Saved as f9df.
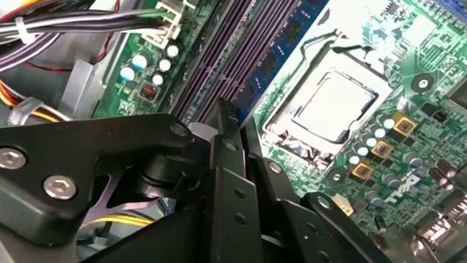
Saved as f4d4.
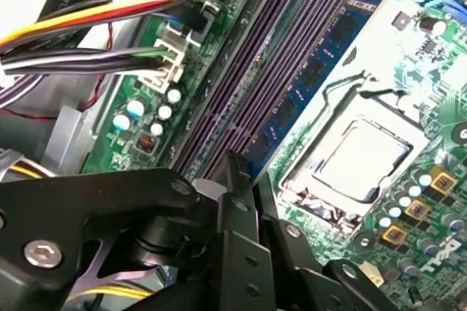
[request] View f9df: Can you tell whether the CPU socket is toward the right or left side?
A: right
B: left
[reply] A
